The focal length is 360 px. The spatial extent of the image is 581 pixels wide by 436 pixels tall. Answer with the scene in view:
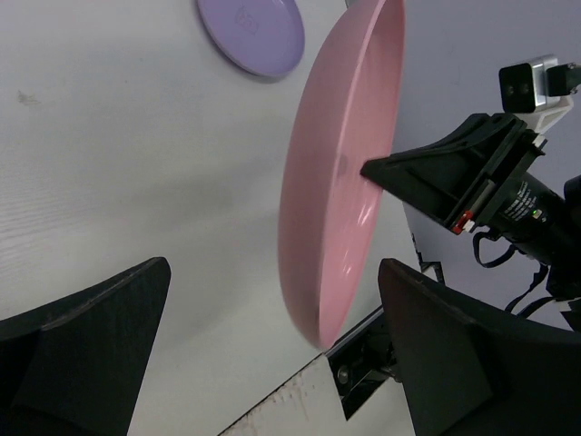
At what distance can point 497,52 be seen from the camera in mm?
626

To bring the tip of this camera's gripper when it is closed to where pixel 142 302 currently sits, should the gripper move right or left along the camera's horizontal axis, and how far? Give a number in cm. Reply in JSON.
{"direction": "left", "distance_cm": 4.5}

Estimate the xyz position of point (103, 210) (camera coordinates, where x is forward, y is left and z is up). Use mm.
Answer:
(392, 204, 15)

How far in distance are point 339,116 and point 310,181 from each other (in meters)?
0.027

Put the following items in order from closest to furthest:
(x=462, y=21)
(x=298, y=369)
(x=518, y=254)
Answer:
(x=298, y=369), (x=462, y=21), (x=518, y=254)

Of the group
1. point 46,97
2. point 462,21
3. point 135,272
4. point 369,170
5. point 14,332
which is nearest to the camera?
point 14,332

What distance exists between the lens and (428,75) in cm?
72.2

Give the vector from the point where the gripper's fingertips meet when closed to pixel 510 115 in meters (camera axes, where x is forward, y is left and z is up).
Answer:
(0.117, -0.175, 0.099)

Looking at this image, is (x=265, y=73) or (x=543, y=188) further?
(x=265, y=73)

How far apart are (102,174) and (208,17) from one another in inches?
11.05

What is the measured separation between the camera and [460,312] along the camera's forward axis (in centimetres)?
8.7

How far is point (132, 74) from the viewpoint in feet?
1.410

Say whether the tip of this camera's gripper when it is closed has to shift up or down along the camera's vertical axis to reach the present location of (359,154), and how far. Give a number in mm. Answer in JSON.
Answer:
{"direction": "up", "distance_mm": 72}

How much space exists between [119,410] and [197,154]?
0.402 meters

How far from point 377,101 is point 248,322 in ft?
1.136

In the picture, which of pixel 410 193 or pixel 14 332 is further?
pixel 410 193

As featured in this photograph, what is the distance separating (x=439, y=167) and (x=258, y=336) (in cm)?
34.0

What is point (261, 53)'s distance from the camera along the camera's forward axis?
561 millimetres

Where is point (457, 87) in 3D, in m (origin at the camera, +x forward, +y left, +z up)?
(0.690, -0.335, 0.266)

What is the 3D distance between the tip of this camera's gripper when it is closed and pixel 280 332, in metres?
0.403

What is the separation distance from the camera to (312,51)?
2.126 ft

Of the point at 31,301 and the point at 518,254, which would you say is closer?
the point at 31,301

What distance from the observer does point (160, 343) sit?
1.358ft

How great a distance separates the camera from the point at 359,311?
2.112 feet

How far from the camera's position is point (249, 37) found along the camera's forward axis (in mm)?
549

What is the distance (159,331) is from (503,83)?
0.432 meters

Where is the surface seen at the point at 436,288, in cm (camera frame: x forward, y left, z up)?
(10.5, -4.4, -1.9)
